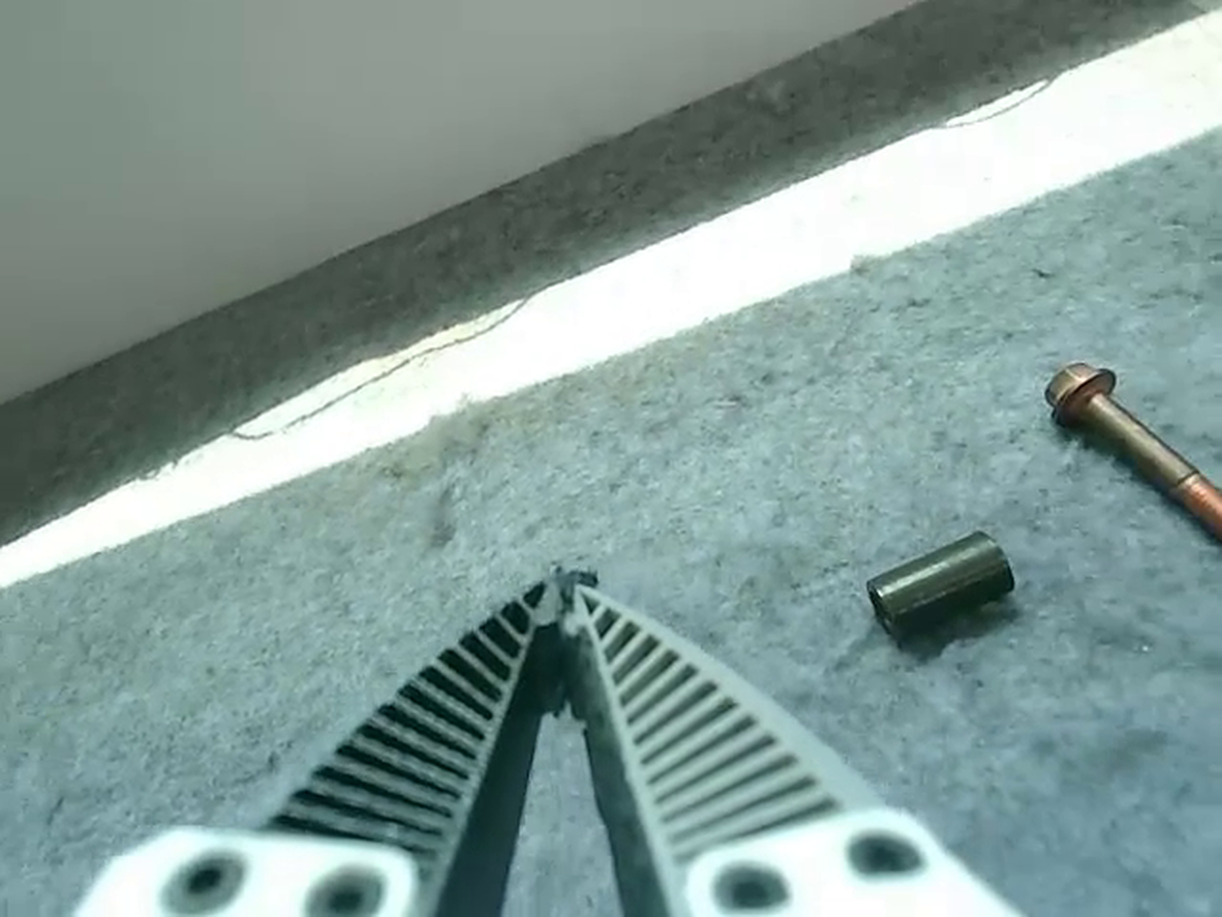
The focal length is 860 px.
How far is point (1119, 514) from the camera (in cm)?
24.1
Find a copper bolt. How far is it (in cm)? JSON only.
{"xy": [1079, 390], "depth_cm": 25.2}
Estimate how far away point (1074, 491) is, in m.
0.249
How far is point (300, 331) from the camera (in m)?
0.451
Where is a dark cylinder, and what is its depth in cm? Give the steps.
Position in the image: (965, 574)
Opposite edges: (875, 614), (1005, 558)
Size in the image = sqrt((1005 - 875)^2 + (614 - 558)^2) = 142 px
Real size ≈ 3.7 cm
Depth = focal length * real size / size in the image = 860 * 3.7 / 142 = 22.4 cm
